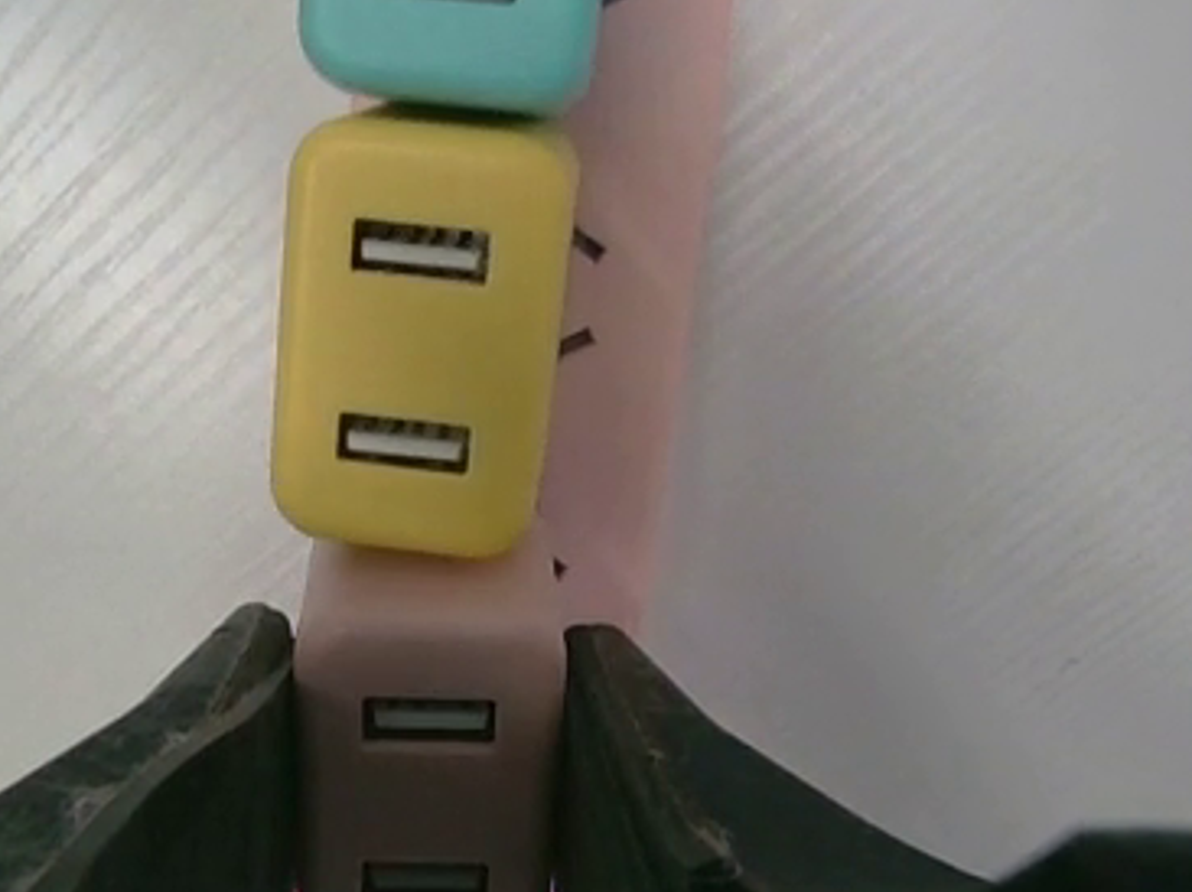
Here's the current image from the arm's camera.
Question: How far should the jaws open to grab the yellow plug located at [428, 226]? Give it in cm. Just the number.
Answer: 2.5

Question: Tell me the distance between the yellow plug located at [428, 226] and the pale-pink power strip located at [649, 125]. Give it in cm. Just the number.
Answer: 4.8

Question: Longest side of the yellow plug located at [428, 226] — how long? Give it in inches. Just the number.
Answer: 1.6

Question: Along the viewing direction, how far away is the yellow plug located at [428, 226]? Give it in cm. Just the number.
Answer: 11.6

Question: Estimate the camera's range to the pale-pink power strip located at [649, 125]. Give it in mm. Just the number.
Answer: 151

